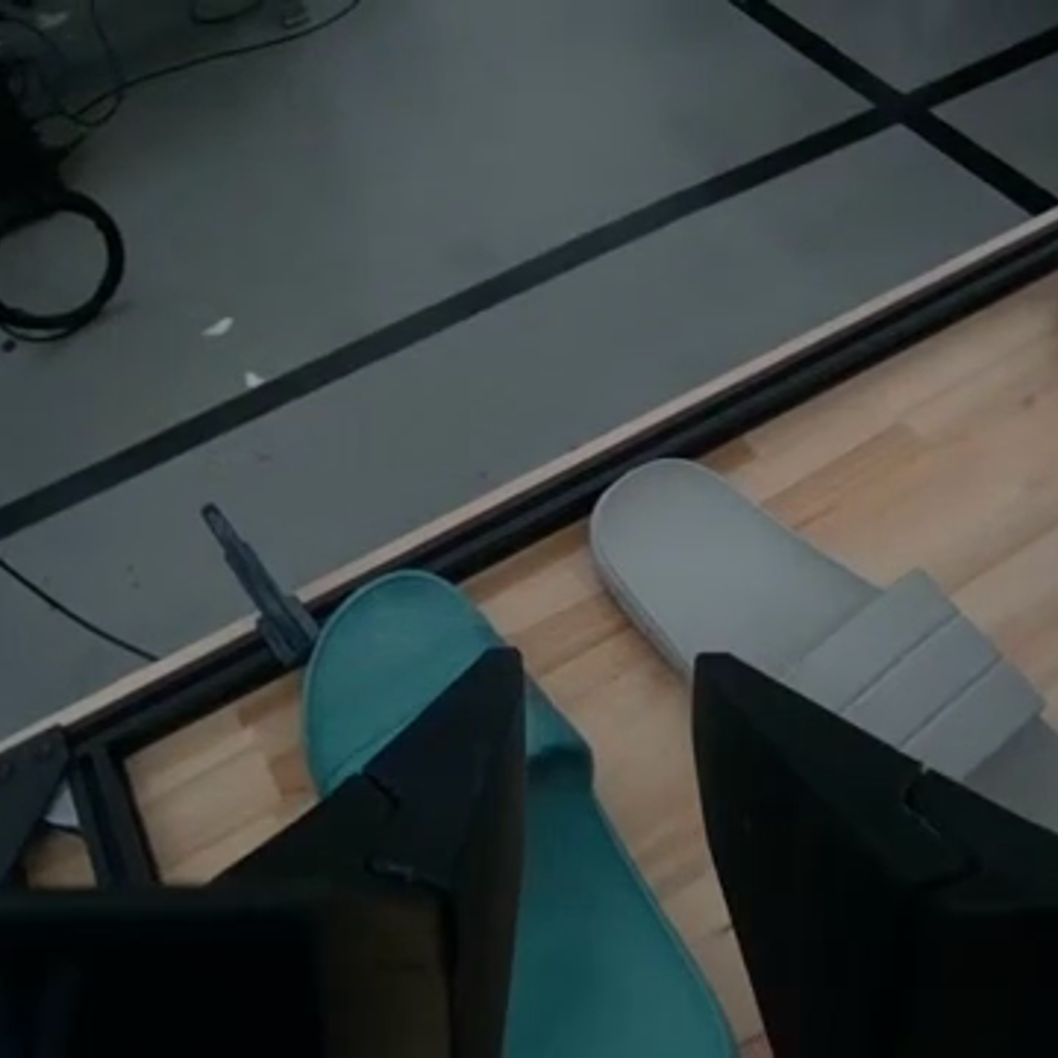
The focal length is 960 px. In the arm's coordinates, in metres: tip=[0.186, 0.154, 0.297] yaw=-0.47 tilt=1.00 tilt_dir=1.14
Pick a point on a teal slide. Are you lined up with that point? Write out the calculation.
Teal slide: at (612, 997)
Spot straight below the gripper: below the picture
Gap right in the picture: about 0.003 m
Gap up in the picture: about 0.025 m
Picture right, in the arm's axes = (cos(yaw), sin(yaw)) = (cos(-0.47), sin(-0.47)) = (0.892, -0.453)
Picture up, in the arm's axes = (-sin(yaw), cos(yaw)) = (0.453, 0.892)
Move = gap right * picture right + gap up * picture up = 0.003 * (0.892, -0.453) + 0.025 * (0.453, 0.892) = (0.014, 0.021) m
Target = tip + move = (0.186, 0.154) + (0.014, 0.021) = (0.200, 0.175) m
Distance to move = sqrt(0.014^2 + 0.021^2) = 0.025 m
Lined up (within 0.02 m)? 0.025 >= 0.02, so no
